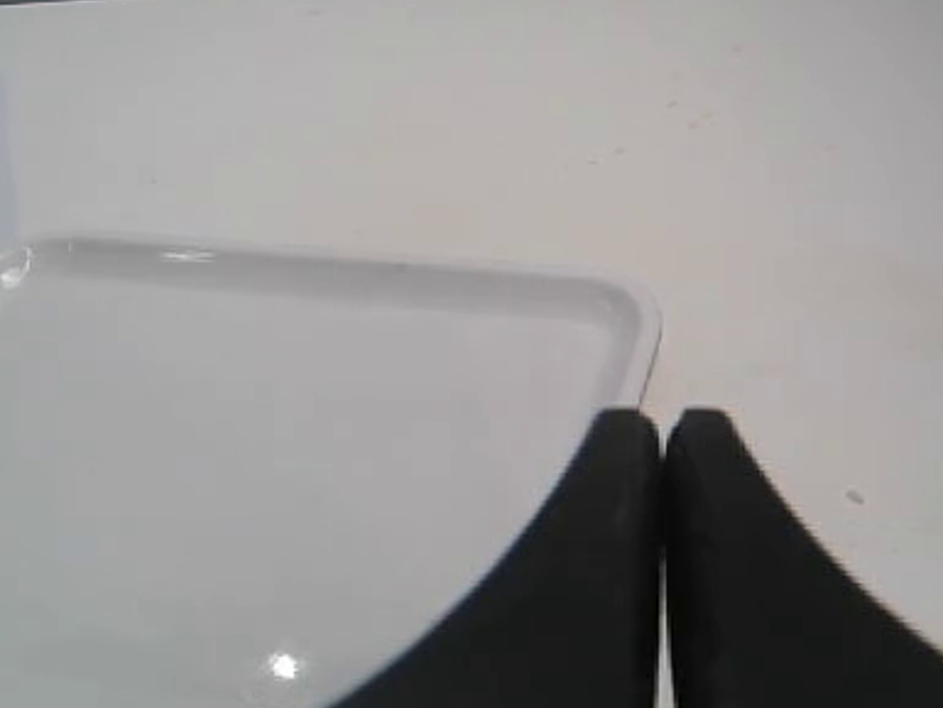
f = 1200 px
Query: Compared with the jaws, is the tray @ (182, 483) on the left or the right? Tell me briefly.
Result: Hmm, left.
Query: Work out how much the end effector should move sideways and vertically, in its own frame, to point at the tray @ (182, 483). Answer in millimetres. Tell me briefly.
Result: Move 139 millimetres to the left and 127 millimetres down.
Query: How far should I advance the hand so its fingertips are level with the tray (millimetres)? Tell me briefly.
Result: Still 219 millimetres.
